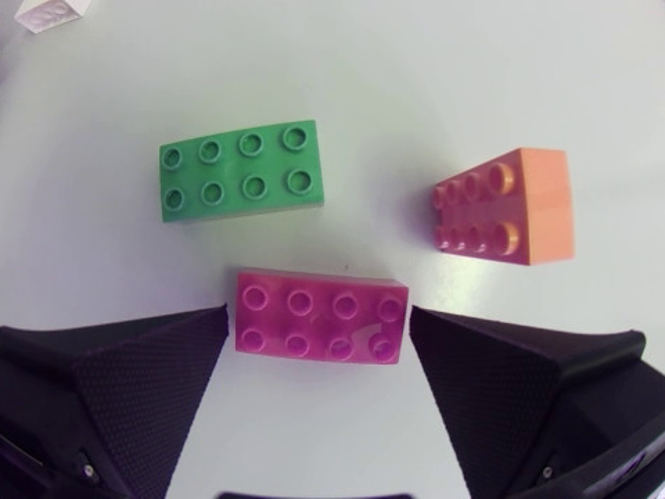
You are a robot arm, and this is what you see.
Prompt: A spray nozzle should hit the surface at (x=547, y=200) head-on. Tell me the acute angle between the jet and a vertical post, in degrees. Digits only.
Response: 1

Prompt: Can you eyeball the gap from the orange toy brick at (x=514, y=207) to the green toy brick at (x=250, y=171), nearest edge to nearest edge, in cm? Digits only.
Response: 4.4

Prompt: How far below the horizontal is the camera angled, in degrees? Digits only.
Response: 86

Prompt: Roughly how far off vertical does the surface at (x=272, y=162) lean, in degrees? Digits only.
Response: 89

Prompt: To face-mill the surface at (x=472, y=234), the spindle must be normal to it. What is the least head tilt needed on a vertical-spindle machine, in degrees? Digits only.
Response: 89

